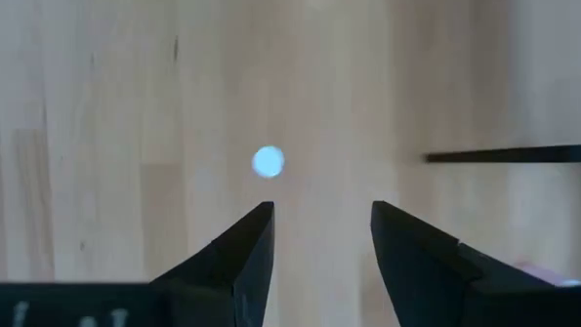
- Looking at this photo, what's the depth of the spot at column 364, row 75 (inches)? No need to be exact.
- It's roughly 14in from the lens.
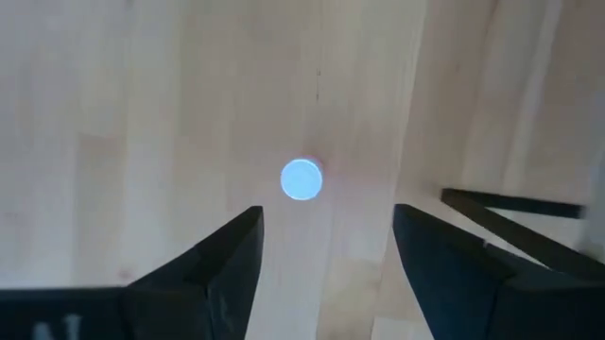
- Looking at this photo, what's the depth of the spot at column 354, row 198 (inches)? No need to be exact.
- It's roughly 10in from the lens.
